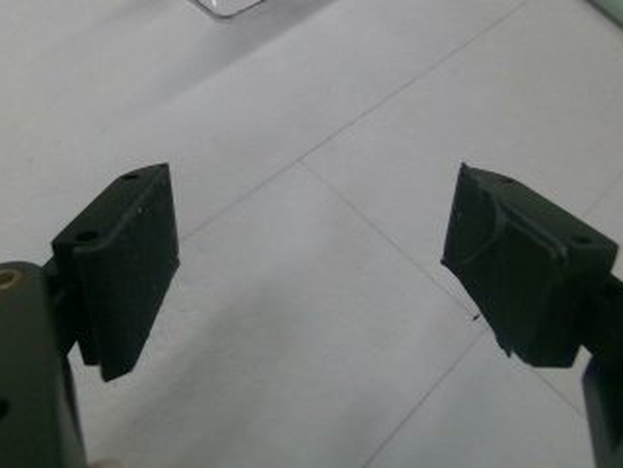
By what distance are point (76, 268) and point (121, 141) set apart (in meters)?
0.111

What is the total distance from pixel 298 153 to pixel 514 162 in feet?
0.293

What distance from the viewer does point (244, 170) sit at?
166mm

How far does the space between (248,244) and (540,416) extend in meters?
0.106

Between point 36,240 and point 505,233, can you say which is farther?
point 36,240

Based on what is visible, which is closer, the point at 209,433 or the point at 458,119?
the point at 209,433

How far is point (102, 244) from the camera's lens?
7.2 cm

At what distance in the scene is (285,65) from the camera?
0.653 ft

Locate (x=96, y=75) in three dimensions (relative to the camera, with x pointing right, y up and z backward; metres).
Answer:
(-0.098, 0.072, -0.184)

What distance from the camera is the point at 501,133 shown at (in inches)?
7.38

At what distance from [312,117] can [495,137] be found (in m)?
0.079

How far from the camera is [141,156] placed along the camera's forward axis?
164 millimetres

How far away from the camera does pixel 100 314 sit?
0.074m

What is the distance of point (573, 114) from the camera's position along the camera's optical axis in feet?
0.644

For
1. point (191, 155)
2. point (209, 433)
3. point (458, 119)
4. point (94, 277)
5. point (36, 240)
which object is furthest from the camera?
point (458, 119)

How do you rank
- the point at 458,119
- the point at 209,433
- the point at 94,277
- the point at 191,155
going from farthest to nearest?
1. the point at 458,119
2. the point at 191,155
3. the point at 209,433
4. the point at 94,277

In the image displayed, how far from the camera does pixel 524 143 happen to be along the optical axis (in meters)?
0.185

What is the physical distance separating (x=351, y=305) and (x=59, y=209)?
0.111 metres

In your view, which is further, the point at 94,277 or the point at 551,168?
the point at 551,168

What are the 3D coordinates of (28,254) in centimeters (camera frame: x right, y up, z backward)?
(-9.7, -0.7, -13.8)

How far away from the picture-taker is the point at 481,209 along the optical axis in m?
0.095

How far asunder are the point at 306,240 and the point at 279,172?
0.032 m

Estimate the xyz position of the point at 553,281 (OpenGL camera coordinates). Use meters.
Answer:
(0.043, -0.008, -0.077)
